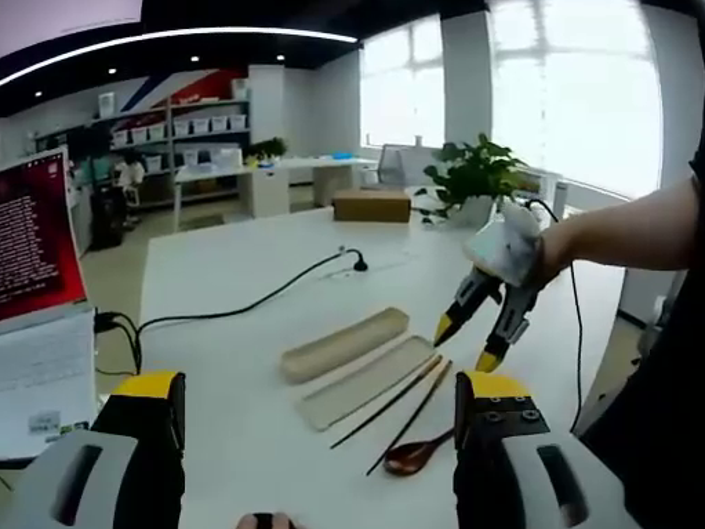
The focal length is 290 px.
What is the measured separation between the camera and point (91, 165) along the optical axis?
242.1cm

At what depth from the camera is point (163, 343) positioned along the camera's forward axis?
43.8 cm

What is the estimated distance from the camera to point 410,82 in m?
3.164

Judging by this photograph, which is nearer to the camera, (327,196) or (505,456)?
(505,456)

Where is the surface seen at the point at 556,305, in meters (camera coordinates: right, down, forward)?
(0.493, 0.109, 0.573)

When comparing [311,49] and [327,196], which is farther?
[311,49]

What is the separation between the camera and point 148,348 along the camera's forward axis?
0.416m

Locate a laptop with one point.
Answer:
[3, 308]

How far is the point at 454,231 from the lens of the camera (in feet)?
3.443

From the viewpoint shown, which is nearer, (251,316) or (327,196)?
(251,316)

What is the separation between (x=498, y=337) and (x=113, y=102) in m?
6.422

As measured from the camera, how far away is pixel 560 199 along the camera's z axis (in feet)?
3.560

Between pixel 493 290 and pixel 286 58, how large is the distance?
6.283 metres

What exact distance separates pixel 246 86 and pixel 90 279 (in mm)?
4458

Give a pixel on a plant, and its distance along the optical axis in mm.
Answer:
(476, 177), 1033 mm

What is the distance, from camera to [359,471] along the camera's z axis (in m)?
0.276

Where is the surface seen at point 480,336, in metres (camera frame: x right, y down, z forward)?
(0.241, 0.137, 0.500)

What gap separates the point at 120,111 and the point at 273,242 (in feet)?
18.801

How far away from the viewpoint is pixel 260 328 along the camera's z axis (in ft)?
1.693
